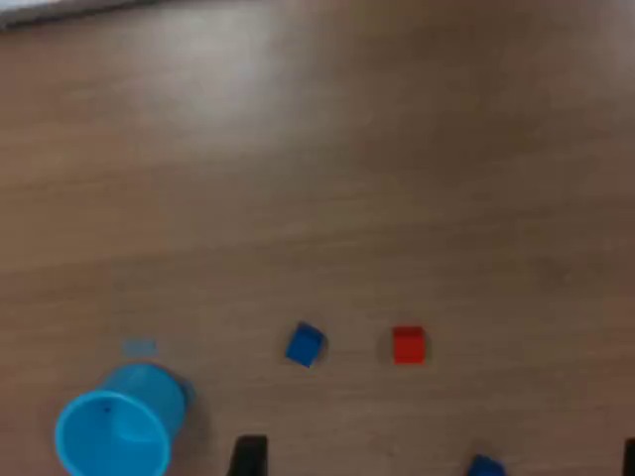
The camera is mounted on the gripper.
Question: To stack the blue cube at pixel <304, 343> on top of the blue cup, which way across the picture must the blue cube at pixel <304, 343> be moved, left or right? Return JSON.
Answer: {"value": "left"}

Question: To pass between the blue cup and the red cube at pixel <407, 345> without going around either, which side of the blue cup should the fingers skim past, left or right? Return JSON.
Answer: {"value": "right"}

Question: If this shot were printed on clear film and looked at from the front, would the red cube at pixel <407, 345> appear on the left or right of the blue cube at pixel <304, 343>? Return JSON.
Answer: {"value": "right"}

